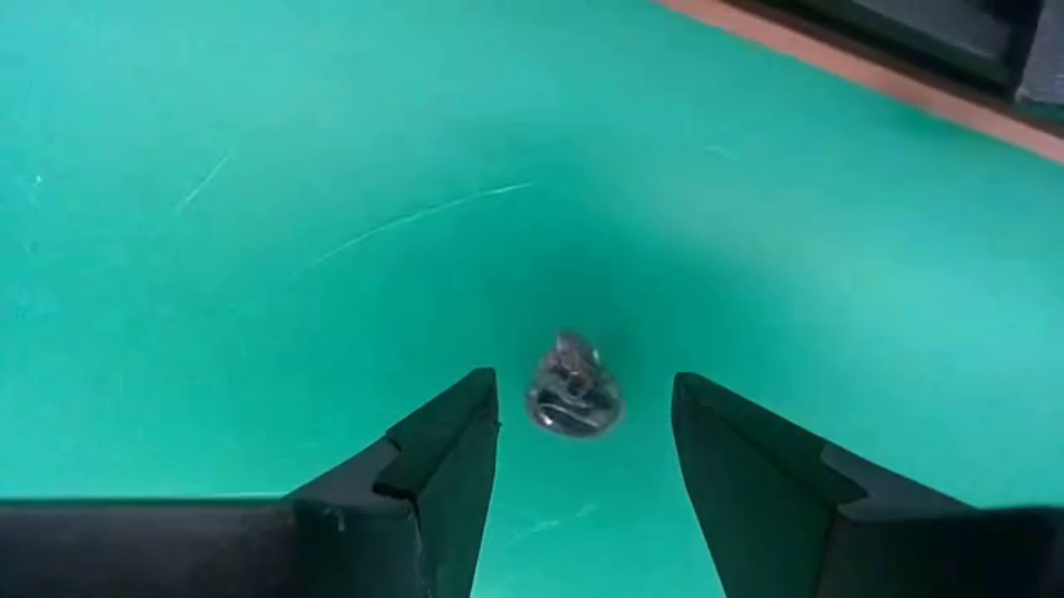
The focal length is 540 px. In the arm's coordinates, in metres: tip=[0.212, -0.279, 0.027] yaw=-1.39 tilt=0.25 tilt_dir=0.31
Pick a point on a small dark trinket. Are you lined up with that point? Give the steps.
Small dark trinket: pixel (574, 394)
Going straight down, the gripper lands at: (584, 372)
Offset right in the image: about -0.003 m
Offset up in the image: about -0.006 m
Image right, in the arm's axes = (cos(yaw), sin(yaw)) = (cos(-1.39), sin(-1.39)) = (0.180, -0.984)
Image up, in the arm's axes = (-sin(yaw), cos(yaw)) = (0.984, 0.180)
Move = offset right * image right + offset up * image up = -0.003 * (0.180, -0.984) + (-0.006) * (0.984, 0.180) = (-0.006, 0.002) m
New position = tip + move = (0.212, -0.279) + (-0.006, 0.002) = (0.206, -0.277) m
Distance to move = sqrt((-0.006)^2 + 0.002^2) = 0.006 m
Lined up (within 0.02 m)? 0.006 < 0.02, so yes
